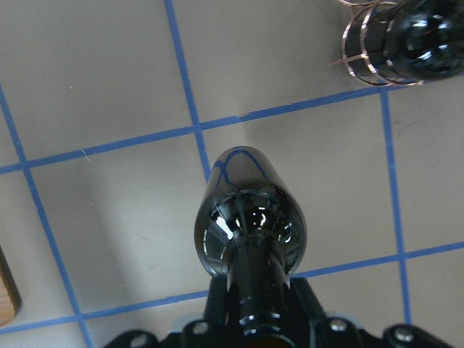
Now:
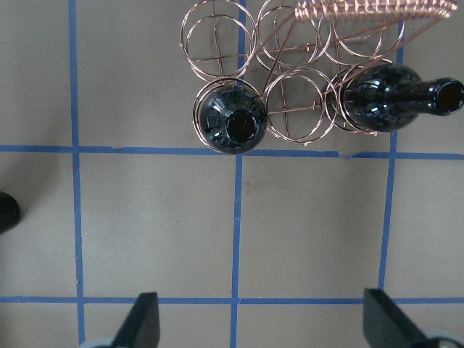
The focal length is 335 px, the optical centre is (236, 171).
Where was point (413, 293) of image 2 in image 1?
out of view
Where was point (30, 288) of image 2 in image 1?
[179, 286]
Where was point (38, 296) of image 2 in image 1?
[189, 293]
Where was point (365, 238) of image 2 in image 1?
out of view
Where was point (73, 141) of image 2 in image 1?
[192, 119]
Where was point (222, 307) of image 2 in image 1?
[388, 266]
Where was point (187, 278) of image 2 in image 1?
[344, 242]
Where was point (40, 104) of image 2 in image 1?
[149, 86]
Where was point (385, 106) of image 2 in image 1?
out of view
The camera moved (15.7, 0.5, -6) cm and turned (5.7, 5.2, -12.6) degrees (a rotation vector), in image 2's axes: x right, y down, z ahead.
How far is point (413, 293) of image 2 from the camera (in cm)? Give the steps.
Match in image 1: out of view, so can't triangulate
Depth ~ 54.6 cm
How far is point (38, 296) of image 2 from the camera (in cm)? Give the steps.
Match in image 1: (189, 293)
Lens distortion: small
With the camera's turn undone = (189, 293) rotated by (-5.7, -5.2, 12.6) degrees = (124, 317)
Parallax in x = 124 - 38 = 86 px
Pixels from centre = 124 - 236 = -112 px
Depth = (focal length * move right - pixels from centre * move ahead) / parallax = (335 * 15.7 - (-112) * (-6)) / 86 = (5259.5 - 672) / 86 = 4587.5 / 86 = 53.3 cm
